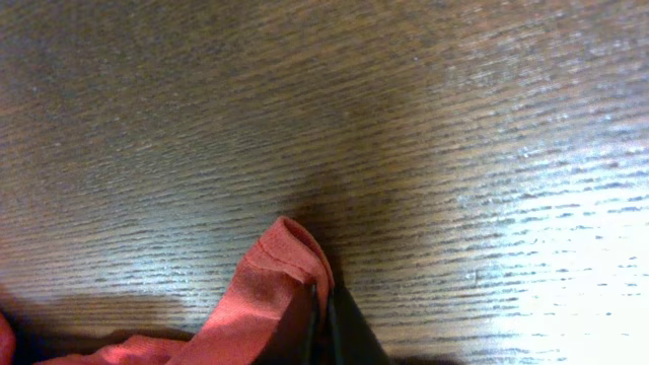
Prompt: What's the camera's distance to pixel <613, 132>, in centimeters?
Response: Estimated at 6.8cm.

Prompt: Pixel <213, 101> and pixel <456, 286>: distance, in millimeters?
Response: Estimated: 81mm.

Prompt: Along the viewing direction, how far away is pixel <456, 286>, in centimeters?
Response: About 8.7cm.

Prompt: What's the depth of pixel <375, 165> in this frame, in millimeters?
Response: It's about 82mm away.

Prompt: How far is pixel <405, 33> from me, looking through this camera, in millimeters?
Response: Maybe 72mm.

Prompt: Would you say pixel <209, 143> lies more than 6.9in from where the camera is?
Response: No.

